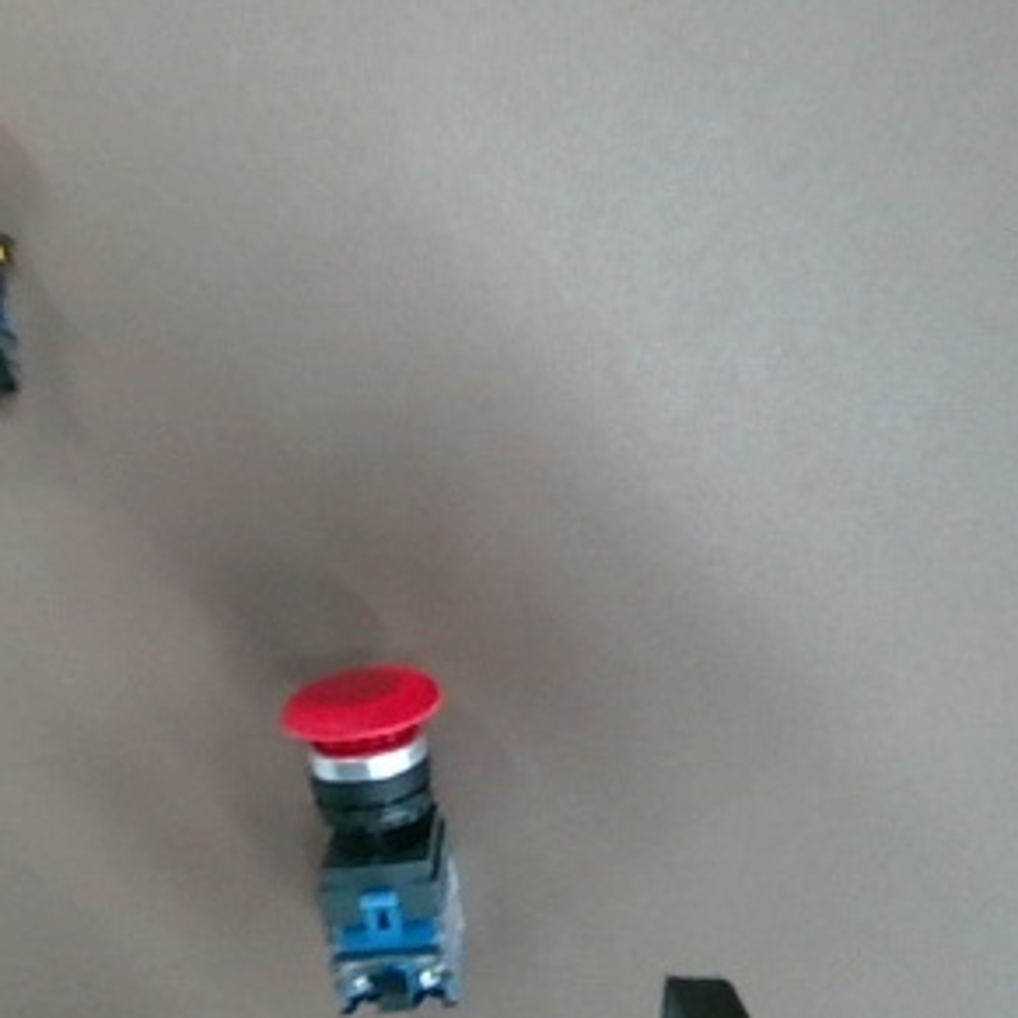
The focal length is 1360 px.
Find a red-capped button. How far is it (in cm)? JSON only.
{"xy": [362, 711], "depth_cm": 31.3}
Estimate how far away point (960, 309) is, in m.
0.318
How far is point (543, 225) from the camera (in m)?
0.327
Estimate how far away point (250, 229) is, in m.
0.336
